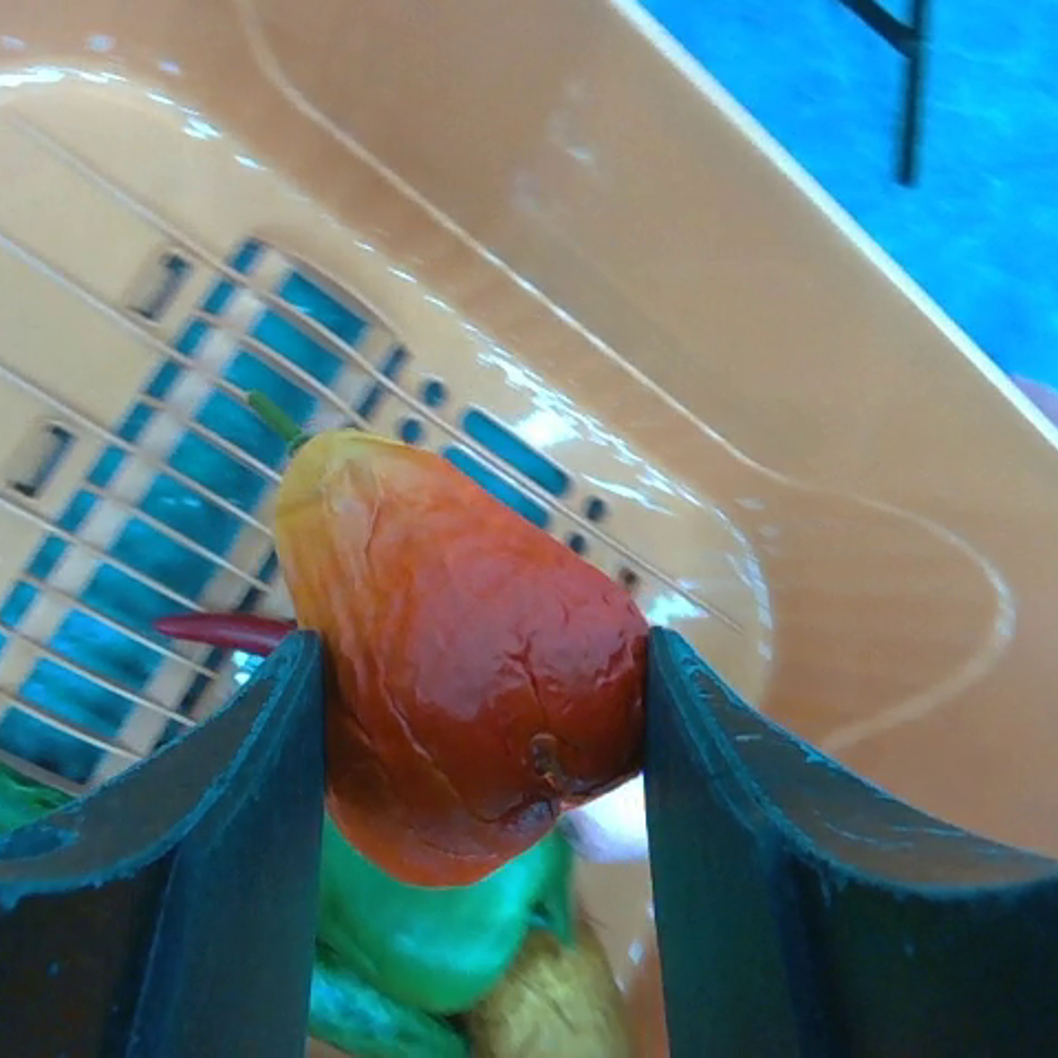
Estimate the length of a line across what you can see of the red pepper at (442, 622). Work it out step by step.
True size ≈ 4.4 cm
Endpoints: (325, 646), (621, 586)
Apparent size = √((621 - 325)² + (646 - 586)²) = 302 px
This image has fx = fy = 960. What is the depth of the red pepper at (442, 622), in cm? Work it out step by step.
Distance from the camera = focal length · true size / apparent size = 960 · 4.4 / 302 = 14.0 cm
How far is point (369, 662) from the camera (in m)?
0.131
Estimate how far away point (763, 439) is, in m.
0.320
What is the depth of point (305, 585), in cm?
14.4
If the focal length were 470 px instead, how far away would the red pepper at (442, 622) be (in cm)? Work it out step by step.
Distance from the camera = focal length · true size / apparent size = 470 · 4.4 / 302 = 6.8 cm
